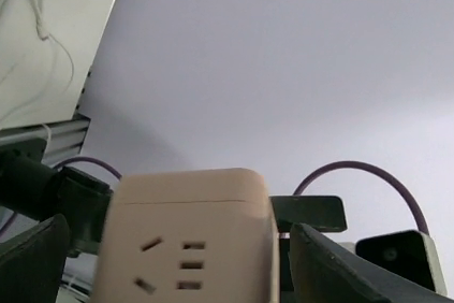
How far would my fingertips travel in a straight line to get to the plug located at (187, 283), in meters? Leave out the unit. 0.027
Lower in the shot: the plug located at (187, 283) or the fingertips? the plug located at (187, 283)
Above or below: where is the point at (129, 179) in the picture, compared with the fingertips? above
